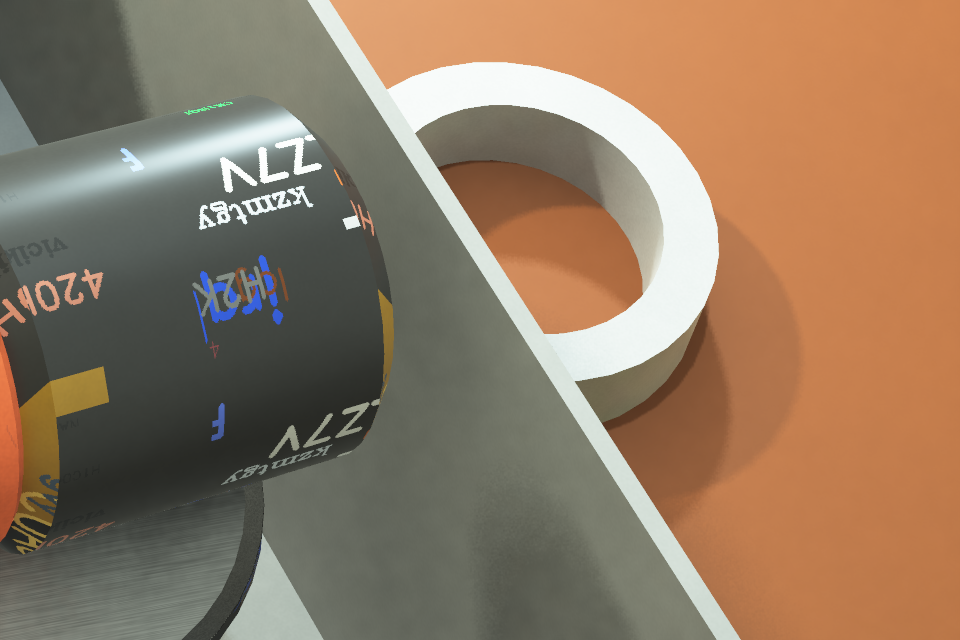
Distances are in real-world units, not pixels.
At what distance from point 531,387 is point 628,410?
0.678 feet

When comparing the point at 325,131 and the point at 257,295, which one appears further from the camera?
the point at 325,131

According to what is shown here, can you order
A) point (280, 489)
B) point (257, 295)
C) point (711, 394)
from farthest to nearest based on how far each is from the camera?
1. point (711, 394)
2. point (280, 489)
3. point (257, 295)

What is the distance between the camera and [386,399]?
2.525 ft

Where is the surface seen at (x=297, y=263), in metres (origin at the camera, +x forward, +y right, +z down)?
(0.679, -0.036, -0.011)

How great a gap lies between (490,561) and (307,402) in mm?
79

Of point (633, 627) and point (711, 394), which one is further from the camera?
point (711, 394)

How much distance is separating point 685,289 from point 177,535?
210 mm

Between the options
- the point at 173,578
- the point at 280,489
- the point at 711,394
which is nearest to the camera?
the point at 173,578

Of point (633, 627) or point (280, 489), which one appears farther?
point (280, 489)

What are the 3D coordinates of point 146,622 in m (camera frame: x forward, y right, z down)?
(0.738, -0.071, 0.065)

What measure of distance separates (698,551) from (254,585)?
11.7cm

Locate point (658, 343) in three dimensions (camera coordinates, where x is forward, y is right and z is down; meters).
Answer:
(0.893, 0.046, 0.006)

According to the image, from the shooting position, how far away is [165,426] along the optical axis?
0.669m

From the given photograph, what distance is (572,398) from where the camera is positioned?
2.278 feet

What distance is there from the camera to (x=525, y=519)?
72.6 centimetres

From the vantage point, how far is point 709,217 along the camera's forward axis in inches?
36.30

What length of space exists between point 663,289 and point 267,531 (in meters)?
0.127

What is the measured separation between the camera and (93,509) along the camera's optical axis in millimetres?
673

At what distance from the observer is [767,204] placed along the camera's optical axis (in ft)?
3.152

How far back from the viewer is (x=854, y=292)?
0.948m

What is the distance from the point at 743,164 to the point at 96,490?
0.342 m

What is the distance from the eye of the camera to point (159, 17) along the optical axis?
81.9cm
